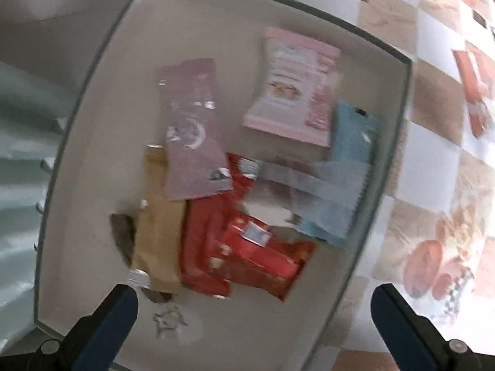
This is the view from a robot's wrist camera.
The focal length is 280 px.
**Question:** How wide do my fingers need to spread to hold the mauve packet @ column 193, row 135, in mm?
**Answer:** Roughly 37 millimeters

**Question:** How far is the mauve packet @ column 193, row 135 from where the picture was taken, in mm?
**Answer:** Roughly 176 millimeters

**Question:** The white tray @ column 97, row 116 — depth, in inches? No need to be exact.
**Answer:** Roughly 7 inches

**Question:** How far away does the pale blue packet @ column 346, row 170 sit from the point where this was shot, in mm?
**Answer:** Roughly 169 millimeters

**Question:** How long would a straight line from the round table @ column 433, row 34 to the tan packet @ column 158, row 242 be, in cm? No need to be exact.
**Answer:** Roughly 31 centimeters

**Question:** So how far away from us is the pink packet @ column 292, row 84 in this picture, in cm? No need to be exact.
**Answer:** Roughly 17 centimeters

